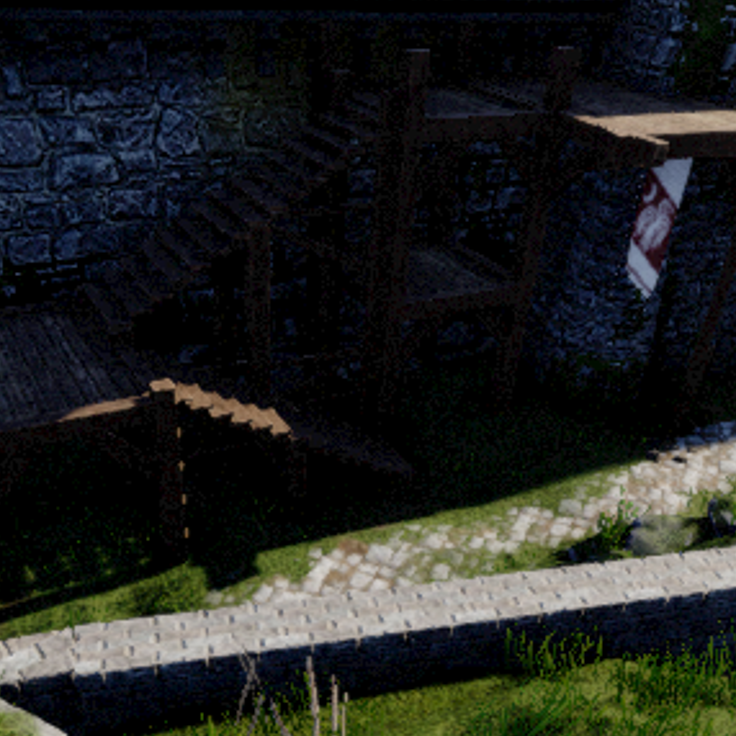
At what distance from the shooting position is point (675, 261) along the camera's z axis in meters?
19.0

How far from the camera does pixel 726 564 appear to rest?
7036mm

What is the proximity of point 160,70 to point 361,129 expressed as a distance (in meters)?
3.69

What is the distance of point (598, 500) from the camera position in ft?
50.3

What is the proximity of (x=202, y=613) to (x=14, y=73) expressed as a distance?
11.4m

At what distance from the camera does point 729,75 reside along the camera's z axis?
18595mm

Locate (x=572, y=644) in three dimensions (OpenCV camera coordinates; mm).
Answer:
(1675, 2286, 6459)

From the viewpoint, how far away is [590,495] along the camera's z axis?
50.8ft

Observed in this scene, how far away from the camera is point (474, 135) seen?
1490cm

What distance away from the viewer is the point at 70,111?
1493cm

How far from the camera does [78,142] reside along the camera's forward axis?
1517 centimetres

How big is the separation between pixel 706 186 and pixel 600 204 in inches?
93.9

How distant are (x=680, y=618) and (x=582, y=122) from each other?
10.2 m

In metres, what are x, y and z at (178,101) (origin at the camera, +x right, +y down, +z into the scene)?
(-3.39, -4.50, 15.80)

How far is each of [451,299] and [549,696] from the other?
36.4 feet

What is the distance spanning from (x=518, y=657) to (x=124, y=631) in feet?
10.4

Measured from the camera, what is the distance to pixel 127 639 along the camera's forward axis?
18.7ft

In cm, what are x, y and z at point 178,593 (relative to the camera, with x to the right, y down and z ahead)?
(-299, 359, 1245)
